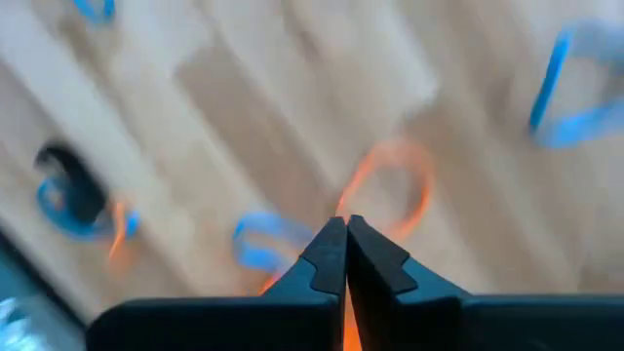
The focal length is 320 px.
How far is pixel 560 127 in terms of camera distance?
18.1 centimetres

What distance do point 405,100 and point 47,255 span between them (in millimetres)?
287

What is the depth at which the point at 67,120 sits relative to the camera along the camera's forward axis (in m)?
0.21

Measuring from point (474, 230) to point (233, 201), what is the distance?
160 mm

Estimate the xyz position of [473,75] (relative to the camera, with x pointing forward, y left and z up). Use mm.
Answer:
(179, -88, 57)

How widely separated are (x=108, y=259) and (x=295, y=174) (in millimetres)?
162

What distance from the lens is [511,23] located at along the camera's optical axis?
0.17 metres

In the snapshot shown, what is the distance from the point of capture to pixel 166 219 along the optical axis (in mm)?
223

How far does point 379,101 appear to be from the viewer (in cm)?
18.8

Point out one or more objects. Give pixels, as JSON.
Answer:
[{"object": "orange band", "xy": [391, 185]}]

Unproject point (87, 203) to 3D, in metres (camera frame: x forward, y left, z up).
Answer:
(0.211, 0.156, -0.019)

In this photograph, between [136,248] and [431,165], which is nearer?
[431,165]

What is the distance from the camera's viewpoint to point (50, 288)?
0.25m

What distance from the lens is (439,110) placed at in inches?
7.33

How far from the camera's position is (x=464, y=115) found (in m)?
0.18

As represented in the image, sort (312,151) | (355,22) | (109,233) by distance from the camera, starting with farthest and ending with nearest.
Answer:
(109,233)
(312,151)
(355,22)

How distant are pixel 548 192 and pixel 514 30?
98 mm
